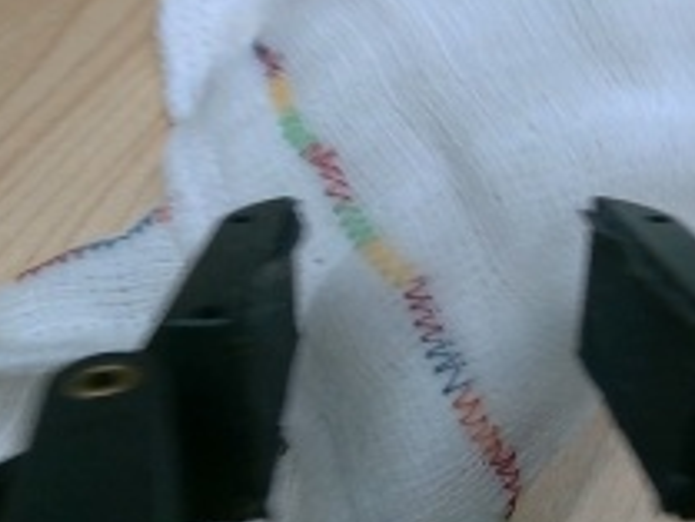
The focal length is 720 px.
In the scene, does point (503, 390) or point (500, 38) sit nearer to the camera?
point (503, 390)

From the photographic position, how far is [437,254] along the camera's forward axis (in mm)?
112

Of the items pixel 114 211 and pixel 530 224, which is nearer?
pixel 530 224

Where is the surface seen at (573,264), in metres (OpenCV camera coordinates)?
(0.034, 0.000, 0.107)

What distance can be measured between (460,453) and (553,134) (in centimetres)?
5.1

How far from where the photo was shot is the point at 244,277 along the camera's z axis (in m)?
0.084

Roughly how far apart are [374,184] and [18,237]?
75 mm

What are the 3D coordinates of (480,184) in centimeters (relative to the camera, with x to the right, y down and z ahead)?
(2.1, -1.2, 11.3)

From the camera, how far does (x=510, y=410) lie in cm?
10.5

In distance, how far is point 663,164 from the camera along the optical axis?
11.3 cm

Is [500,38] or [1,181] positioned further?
[1,181]

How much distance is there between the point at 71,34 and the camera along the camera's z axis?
17.5 cm

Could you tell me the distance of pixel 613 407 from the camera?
0.091 metres

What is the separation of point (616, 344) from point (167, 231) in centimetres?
8.6

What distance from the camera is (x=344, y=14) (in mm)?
139

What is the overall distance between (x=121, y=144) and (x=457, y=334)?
91 millimetres

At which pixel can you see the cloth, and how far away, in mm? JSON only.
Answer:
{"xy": [556, 61], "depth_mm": 121}

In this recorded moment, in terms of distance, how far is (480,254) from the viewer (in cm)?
11.0
